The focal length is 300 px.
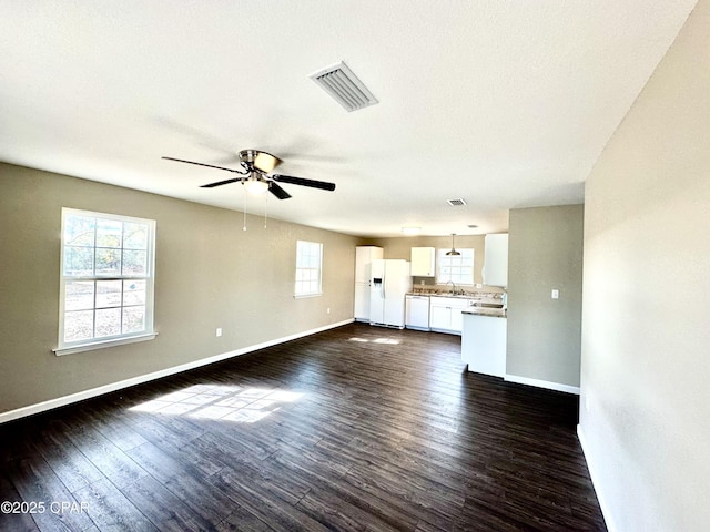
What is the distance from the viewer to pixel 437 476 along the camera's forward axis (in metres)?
2.20

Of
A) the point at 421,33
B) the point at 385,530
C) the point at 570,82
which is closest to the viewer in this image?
the point at 421,33

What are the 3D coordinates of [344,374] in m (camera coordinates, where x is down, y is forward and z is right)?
(1.51, 4.25, -0.15)

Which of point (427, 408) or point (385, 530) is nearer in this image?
point (385, 530)

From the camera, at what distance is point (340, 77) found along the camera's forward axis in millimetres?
1387

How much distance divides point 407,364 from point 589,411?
2.62 meters

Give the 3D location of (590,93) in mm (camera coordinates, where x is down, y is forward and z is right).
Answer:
(-836, 1470, 1143)

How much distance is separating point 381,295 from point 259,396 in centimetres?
457

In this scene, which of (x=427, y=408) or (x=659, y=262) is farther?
(x=427, y=408)

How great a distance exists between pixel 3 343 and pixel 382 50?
4.02 metres

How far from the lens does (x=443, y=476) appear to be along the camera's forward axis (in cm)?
220

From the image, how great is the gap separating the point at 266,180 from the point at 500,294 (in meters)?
6.27

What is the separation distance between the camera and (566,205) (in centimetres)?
382

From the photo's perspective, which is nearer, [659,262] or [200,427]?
[659,262]

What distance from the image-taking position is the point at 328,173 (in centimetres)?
284

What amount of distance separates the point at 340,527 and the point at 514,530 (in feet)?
3.30

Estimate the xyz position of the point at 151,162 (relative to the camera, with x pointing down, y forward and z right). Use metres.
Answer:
(-0.91, 2.65, -1.78)

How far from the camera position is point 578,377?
146 inches

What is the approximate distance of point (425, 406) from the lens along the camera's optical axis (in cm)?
331

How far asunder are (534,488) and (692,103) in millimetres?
2344

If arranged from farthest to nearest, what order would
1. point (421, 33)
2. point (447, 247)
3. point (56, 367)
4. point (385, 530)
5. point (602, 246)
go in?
point (447, 247), point (56, 367), point (602, 246), point (385, 530), point (421, 33)

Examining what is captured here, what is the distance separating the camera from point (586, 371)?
2.51 metres

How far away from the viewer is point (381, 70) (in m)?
1.33
